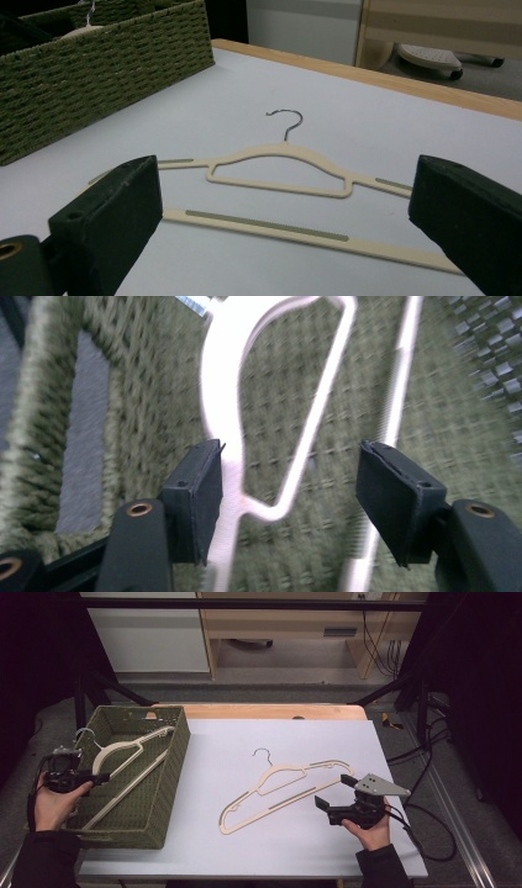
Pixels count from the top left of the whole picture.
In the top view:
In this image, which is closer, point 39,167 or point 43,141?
point 39,167

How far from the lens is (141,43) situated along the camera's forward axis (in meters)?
0.417

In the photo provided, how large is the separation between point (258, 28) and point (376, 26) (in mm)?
711

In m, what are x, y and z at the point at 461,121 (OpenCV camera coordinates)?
(0.250, -0.033, 0.331)

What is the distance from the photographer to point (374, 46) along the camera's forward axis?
5.201 feet

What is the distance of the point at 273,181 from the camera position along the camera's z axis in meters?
0.280

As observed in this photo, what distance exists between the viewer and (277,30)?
1.634 metres

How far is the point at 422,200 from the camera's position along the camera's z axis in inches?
3.33

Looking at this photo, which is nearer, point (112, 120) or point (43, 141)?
point (43, 141)

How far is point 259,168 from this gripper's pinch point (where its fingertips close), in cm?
18.6

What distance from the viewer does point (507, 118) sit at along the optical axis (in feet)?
1.070

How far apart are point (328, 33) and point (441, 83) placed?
757 mm

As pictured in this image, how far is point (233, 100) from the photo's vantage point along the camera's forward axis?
0.423m

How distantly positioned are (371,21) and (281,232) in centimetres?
144.8

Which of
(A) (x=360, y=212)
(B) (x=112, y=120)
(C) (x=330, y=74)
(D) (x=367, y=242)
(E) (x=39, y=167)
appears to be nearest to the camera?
(D) (x=367, y=242)

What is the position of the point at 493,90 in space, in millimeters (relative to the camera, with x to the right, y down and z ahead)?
(1304, -319, 1490)

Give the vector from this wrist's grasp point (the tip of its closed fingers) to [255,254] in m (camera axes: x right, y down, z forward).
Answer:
(-0.013, 0.081, 0.106)

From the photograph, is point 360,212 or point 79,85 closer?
point 360,212

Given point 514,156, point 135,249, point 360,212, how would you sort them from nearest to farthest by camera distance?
point 135,249 < point 360,212 < point 514,156

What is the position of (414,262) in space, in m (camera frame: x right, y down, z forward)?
(0.116, 0.086, 0.200)

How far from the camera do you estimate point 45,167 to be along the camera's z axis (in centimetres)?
33.3

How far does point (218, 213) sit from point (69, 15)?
549 mm

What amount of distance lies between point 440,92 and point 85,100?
21.27 inches

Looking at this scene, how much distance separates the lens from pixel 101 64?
1.262 ft

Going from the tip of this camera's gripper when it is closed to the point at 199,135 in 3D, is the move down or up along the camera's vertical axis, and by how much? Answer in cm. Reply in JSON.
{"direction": "up", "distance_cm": 2.3}

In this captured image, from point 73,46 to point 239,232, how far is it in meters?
0.331

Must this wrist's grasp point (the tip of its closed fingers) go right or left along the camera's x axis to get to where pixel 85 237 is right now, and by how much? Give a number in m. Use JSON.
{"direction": "left", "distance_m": 0.047}
